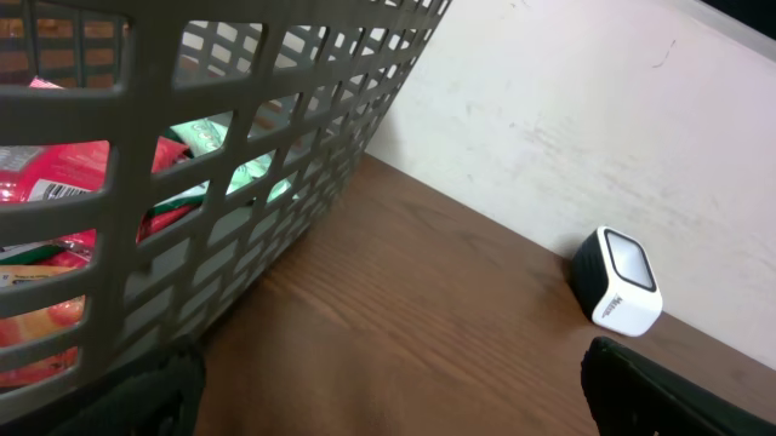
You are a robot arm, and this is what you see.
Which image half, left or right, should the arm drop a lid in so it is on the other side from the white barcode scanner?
Left.
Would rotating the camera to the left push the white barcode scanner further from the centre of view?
Yes.
